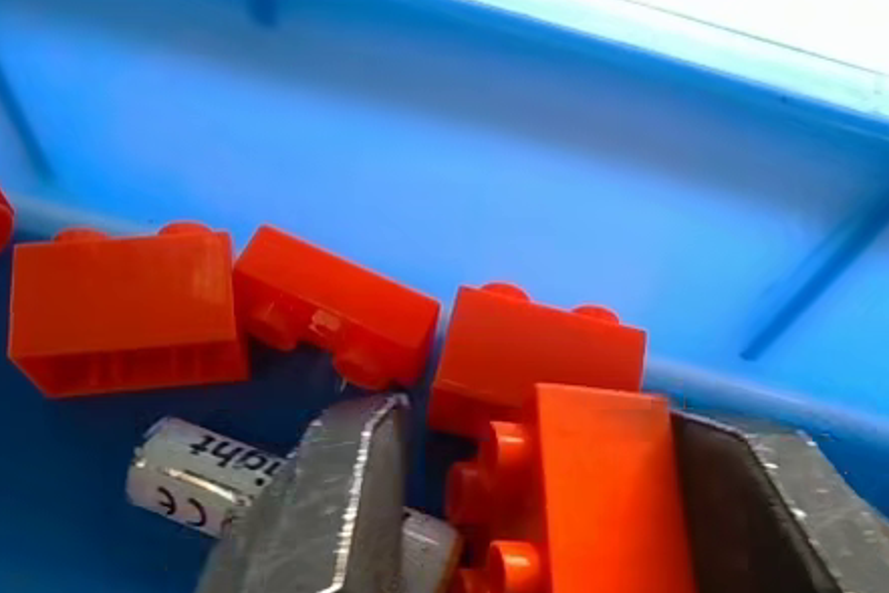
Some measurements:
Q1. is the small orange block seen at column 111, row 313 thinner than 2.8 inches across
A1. Yep

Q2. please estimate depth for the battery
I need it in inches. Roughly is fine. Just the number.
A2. 4

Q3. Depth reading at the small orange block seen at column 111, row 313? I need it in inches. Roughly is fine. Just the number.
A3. 5

